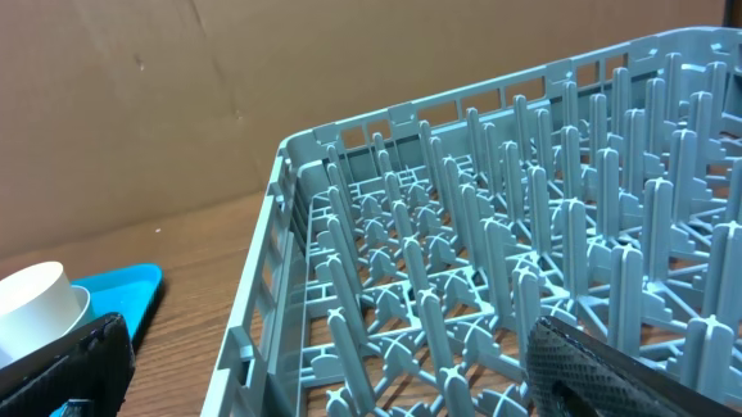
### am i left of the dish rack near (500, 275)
Yes.

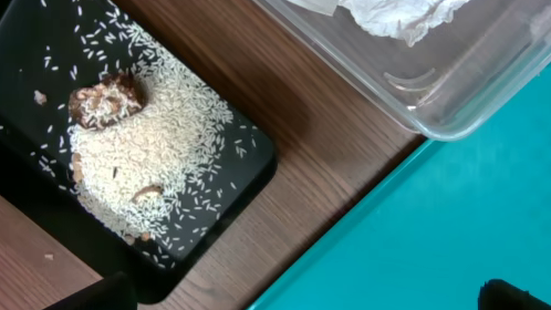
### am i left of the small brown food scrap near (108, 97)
No.

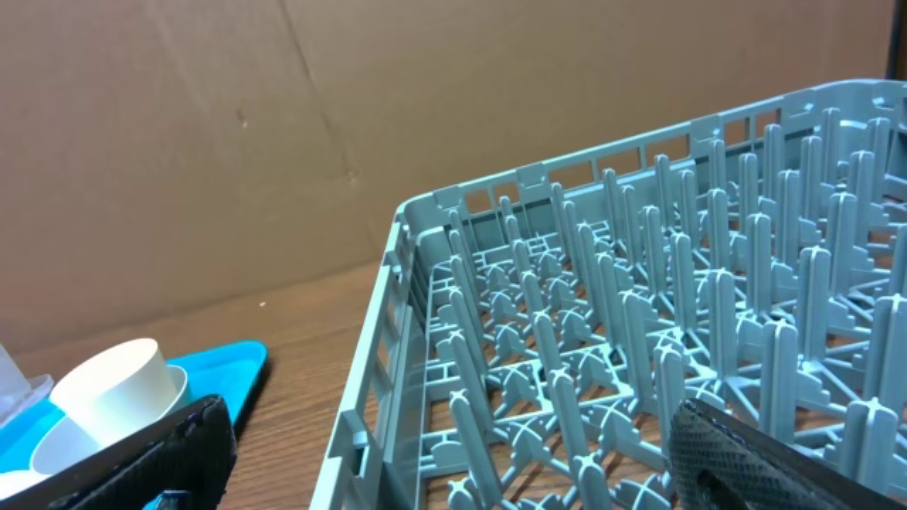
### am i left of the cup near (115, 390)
No.

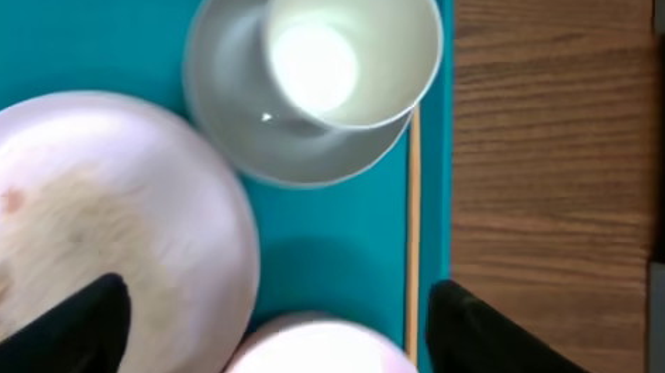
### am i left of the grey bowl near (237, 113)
No.

